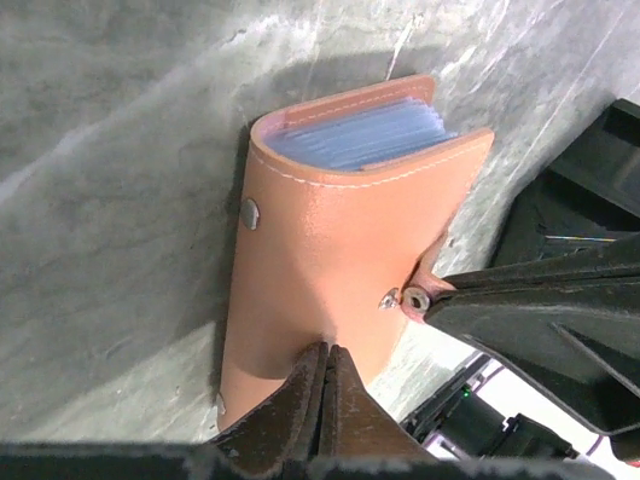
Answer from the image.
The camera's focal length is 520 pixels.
Please say whether the black shallow plastic card holder at pixel x=610, y=190 appears left or right of the tan wallet in the photo. right
When the tan wallet is the comparison point, does the black shallow plastic card holder at pixel x=610, y=190 sit closer to the camera or farther from it? farther
